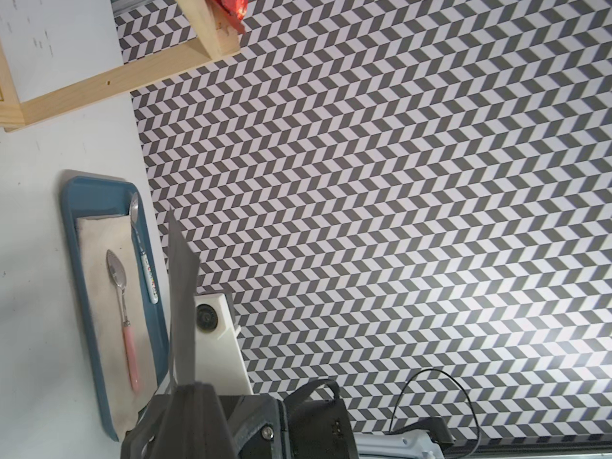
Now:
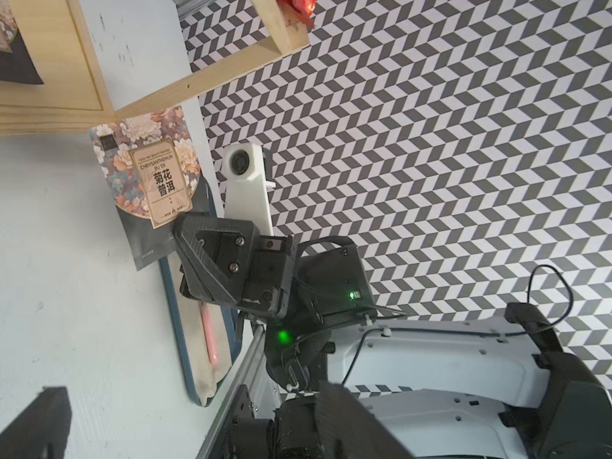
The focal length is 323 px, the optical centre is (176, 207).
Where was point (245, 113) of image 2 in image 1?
[181, 121]
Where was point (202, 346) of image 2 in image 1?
[123, 371]
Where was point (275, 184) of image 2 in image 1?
[210, 196]
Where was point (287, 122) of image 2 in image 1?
[222, 133]
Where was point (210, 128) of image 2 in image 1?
[145, 133]
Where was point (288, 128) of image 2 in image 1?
[223, 139]
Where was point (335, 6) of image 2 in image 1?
[268, 21]
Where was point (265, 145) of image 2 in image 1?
[200, 154]
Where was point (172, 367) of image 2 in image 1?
[86, 399]
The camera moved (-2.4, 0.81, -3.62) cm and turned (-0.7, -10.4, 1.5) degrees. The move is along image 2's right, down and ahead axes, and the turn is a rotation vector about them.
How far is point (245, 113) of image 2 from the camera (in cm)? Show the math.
Match in image 1: (181, 121)
Lens distortion: small
Corrected for the turn = (181, 121) rotated by (0.7, 10.4, -1.5) degrees = (238, 114)
Disparity in x = 238 - 245 = -7 px, too small to triangulate
Depth ≈ 73.2 cm
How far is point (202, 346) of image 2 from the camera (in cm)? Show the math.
Match in image 1: (123, 371)
Lens distortion: small, but non-square pixels can throw off triangulation
Depth ≈ 47.5 cm
